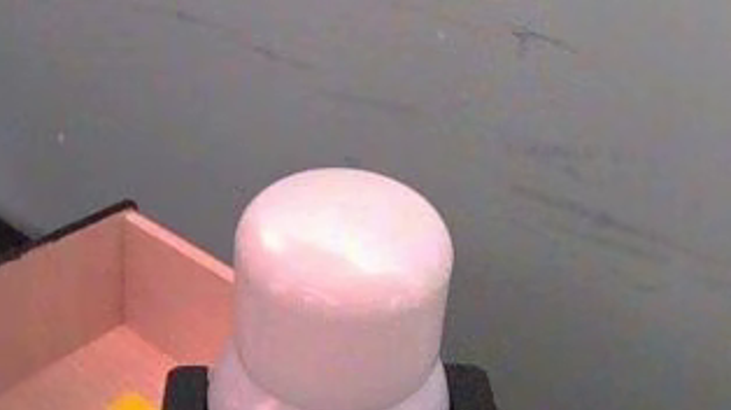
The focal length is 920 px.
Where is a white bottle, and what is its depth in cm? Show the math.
Location: (327, 404)
Opposite edges: (210, 384), (446, 388)
Span in pixels = √((446 − 210)² + (388 − 384)²) = 236 px
True span ≈ 3.8 cm
Distance = focal length × true span / span in pixels = 920 × 3.8 / 236 = 14.8 cm
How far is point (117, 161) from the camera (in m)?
0.51
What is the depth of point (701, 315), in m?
0.32
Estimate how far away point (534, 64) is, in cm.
32.8
